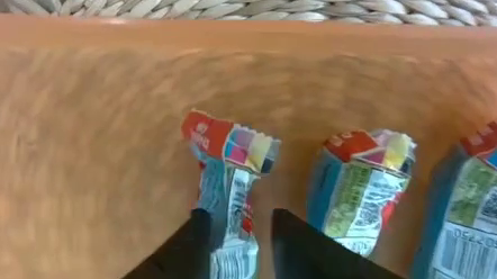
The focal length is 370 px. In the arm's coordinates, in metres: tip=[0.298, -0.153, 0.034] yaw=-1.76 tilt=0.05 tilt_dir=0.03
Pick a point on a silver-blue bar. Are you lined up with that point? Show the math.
Silver-blue bar: at (229, 207)
Where the gripper would land: (249, 227)
Offset right in the image ≈ -0.006 m
Offset up in the image ≈ 0.007 m
Image right, in the arm's axes = (cos(yaw), sin(yaw)) = (cos(-1.76), sin(-1.76)) = (-0.188, -0.982)
Image up, in the arm's axes = (-sin(yaw), cos(yaw)) = (0.982, -0.188)
Move = offset right × image right + offset up × image up = -0.006 × (-0.188, -0.982) + 0.007 × (0.982, -0.188) = (0.008, 0.005) m
New position = tip + move = (0.298, -0.153) + (0.008, 0.005) = (0.306, -0.148) m
Length of the move = √(0.008² + 0.005²) = 0.009 m
Lined up (within 0.02 m)? 0.009 < 0.02, so yes
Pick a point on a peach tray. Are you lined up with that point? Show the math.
Peach tray: at (26, 169)
Where the gripper would land: (249, 227)
Offset right in the image ≈ -0.084 m
Offset up in the image ≈ 0.006 m
Image right, in the arm's axes = (cos(yaw), sin(yaw)) = (cos(-1.76), sin(-1.76)) = (-0.188, -0.982)
Image up, in the arm's axes = (-sin(yaw), cos(yaw)) = (0.982, -0.188)
Move = offset right × image right + offset up × image up = -0.084 × (-0.188, -0.982) + 0.006 × (0.982, -0.188) = (0.022, 0.081) m
New position = tip + move = (0.298, -0.153) + (0.022, 0.081) = (0.320, -0.072) m
Length of the move = √(0.022² + 0.081²) = 0.084 m
Lined up (within 0.02 m)? 0.084 ≥ 0.02, so no
